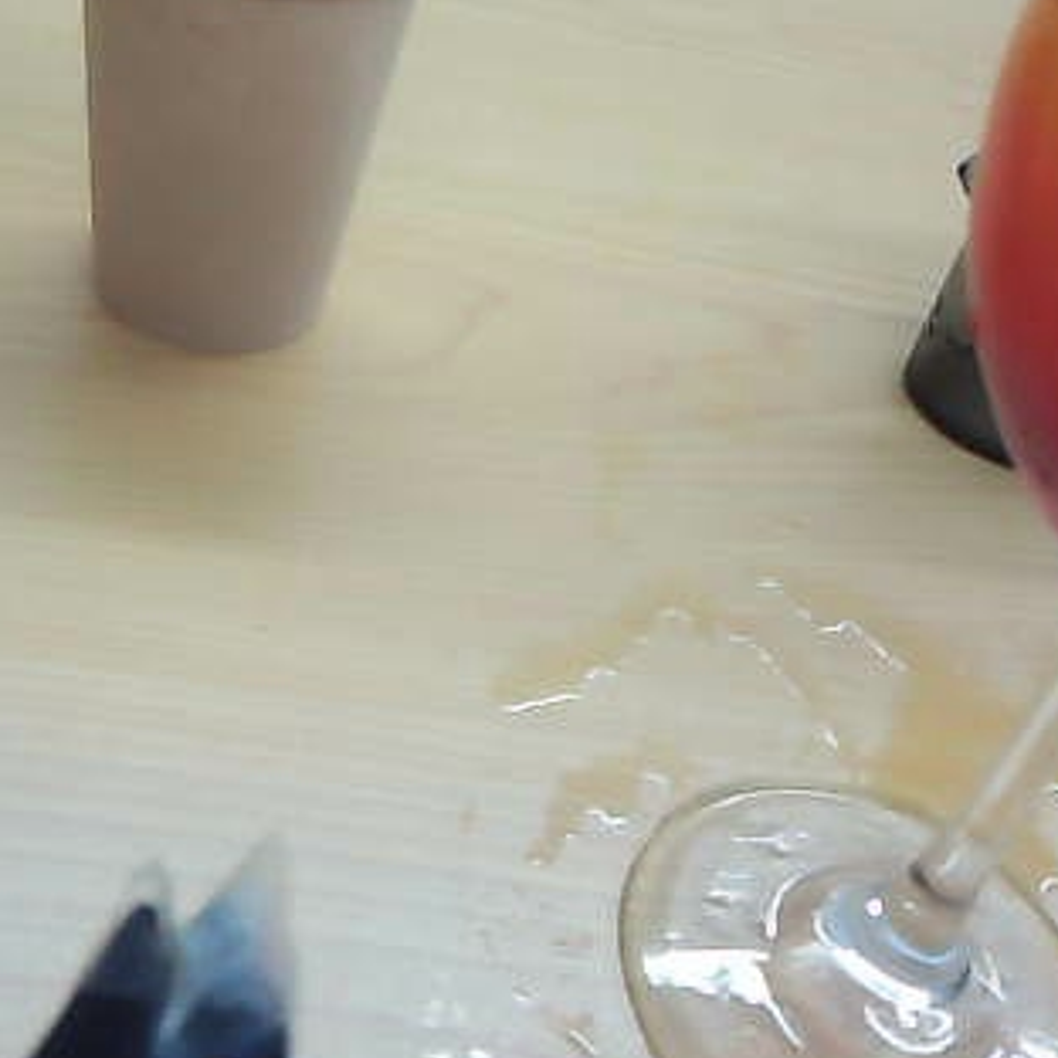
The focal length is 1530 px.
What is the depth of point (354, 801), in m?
0.250
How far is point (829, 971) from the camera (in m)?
0.235
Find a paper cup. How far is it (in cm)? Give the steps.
Location: (239, 76)
Edges: (82, 35), (370, 135)
Apparent size = √((370 - 82)² + (135 - 35)²) = 305 px
Real size ≈ 6.0 cm
Distance from the camera = focal length · real size / apparent size = 1530 · 6.0 / 305 = 30.1 cm
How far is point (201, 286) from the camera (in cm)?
32.4
